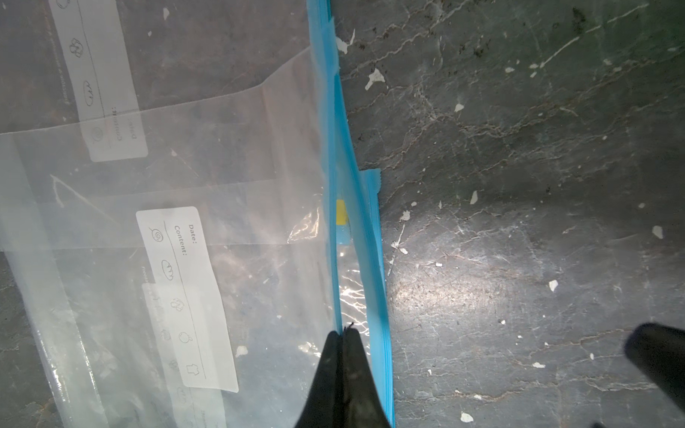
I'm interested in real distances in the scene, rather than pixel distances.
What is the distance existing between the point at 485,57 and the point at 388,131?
0.06m

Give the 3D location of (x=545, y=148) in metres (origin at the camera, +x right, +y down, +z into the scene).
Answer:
(0.100, -0.030, 0.123)

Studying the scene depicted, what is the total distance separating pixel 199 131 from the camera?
158 millimetres

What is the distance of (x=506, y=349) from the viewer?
148 millimetres

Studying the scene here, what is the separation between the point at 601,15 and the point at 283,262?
0.20 meters

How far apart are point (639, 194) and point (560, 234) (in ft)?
0.12

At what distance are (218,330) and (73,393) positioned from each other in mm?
184

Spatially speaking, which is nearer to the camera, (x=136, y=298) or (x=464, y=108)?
(x=464, y=108)

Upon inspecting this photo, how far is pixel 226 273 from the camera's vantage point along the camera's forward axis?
176 mm

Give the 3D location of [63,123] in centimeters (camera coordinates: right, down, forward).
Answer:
(-20.0, -6.1, 17.8)

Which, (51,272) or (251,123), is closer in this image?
(251,123)

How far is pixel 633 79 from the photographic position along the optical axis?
0.11m

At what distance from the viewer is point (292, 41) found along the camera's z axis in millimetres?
136

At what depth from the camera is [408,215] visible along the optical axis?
0.14 meters

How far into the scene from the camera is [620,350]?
135 millimetres

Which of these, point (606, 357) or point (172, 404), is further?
point (172, 404)

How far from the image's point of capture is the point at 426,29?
0.12m

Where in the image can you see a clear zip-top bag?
[264, 264]
